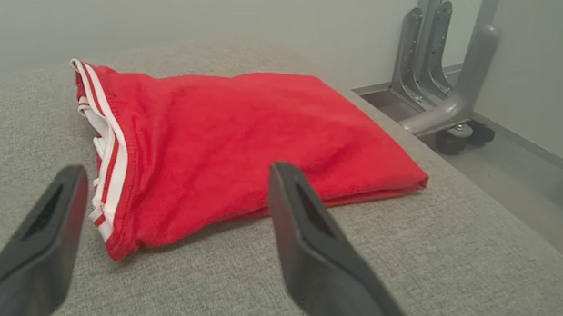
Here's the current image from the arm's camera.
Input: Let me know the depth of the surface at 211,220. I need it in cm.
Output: Approximately 25.0cm
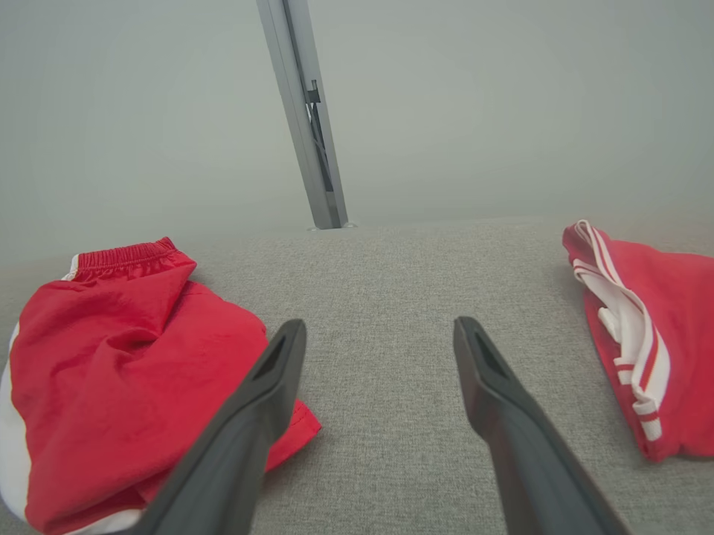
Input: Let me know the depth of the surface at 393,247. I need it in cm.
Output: Approximately 38.8cm
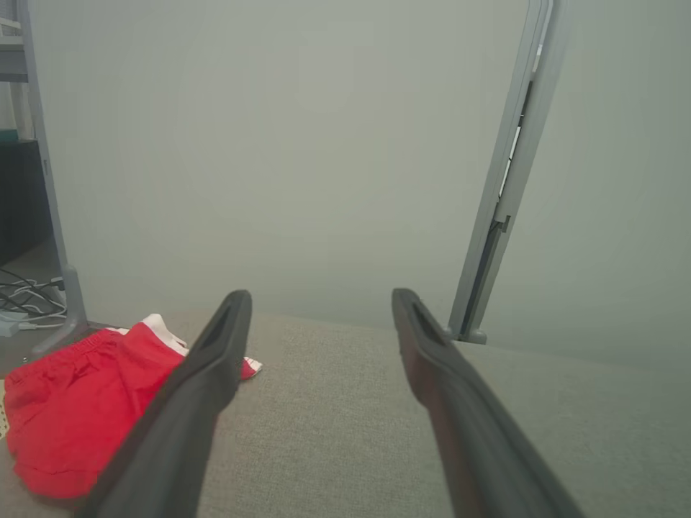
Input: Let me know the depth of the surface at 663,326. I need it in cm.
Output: Approximately 74.3cm
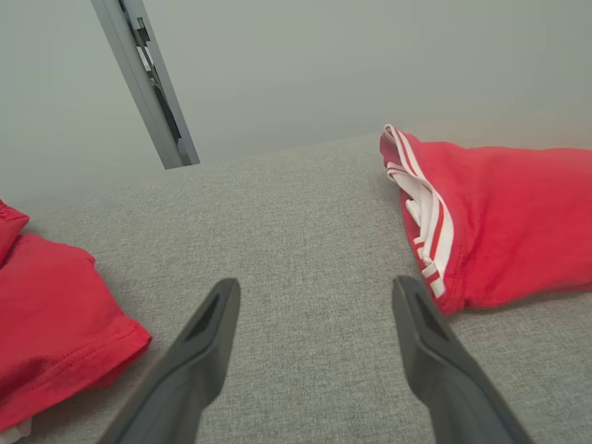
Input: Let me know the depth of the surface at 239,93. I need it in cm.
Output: Approximately 71.0cm
